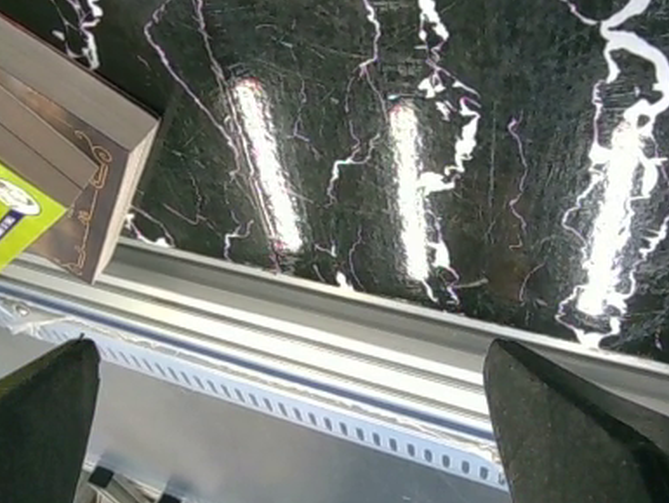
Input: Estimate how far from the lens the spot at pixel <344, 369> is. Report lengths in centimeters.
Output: about 37.6 cm
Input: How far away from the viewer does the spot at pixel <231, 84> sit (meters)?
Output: about 0.239 m
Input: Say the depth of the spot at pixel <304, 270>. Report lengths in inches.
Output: about 12.4 in
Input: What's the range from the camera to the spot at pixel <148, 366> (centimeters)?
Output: about 48.9 cm
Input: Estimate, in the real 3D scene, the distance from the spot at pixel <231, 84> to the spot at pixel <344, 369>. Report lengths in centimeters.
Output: about 18.9 cm
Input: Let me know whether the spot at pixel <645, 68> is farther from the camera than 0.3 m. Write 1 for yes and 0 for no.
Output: 0
